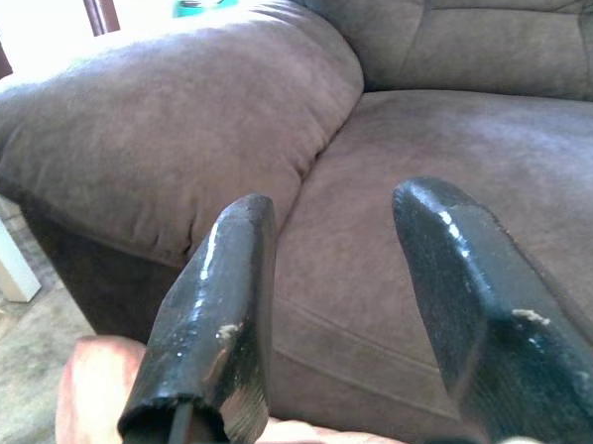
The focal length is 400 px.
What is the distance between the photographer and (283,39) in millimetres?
507

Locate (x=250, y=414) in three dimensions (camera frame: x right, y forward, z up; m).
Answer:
(-0.008, 0.065, -0.031)

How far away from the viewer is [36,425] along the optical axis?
0.668 metres

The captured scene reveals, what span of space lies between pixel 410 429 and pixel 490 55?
556mm

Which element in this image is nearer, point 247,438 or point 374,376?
point 247,438

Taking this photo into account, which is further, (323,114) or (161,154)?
(323,114)

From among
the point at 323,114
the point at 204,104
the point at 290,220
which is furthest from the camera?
the point at 323,114

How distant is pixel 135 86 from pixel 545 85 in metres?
0.607

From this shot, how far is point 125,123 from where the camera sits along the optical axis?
0.926 ft

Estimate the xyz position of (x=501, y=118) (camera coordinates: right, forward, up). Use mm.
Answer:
(257, 504, 131)

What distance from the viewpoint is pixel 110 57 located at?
32.8 cm

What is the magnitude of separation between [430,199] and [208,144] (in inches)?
9.69

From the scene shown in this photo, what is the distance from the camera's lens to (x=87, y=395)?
0.374 metres

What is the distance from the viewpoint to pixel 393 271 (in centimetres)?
32.9

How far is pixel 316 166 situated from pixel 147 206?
21.4 cm

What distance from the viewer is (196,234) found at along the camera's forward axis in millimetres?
286

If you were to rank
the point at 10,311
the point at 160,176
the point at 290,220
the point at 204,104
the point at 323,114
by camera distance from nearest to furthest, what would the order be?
1. the point at 160,176
2. the point at 204,104
3. the point at 290,220
4. the point at 323,114
5. the point at 10,311

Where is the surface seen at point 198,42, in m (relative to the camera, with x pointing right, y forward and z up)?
(-0.098, 0.391, 0.179)

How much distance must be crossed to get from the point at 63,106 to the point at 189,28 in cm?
19.6

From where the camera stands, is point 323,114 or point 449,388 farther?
point 323,114

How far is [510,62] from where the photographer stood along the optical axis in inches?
24.24

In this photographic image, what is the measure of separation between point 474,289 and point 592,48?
72.7 cm

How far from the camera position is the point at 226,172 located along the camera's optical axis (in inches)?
11.87
